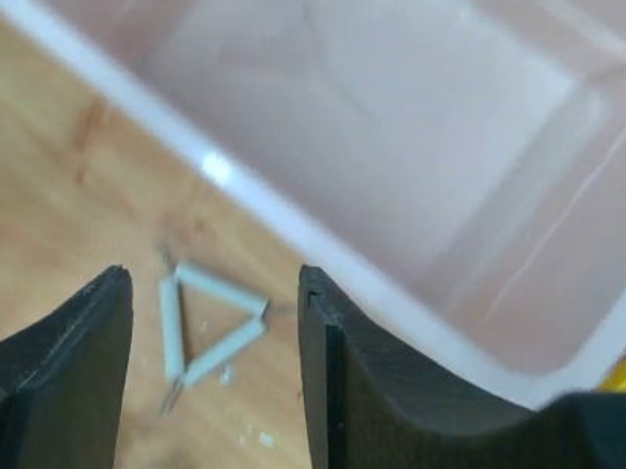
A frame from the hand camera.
The pink bin seen at <210, 160> sits 23.9 cm from the camera.
The range from the camera to the spot at <132, 364> is 37.2 cm.
Looking through the camera, the spot at <413, 39> is about 39.7 cm away.
Relative to the camera, the spot at <214, 459> sits at a depth of 36.8 cm.
The actual distance between the spot at <214, 459> and the spot at <548, 129> is close to 26.6 cm.
From the spot at <358, 88> to the pink bin seen at <210, 160> it is 17.7 cm.
Seen from the camera, the spot at <548, 129> lies at a depth of 39.3 cm.
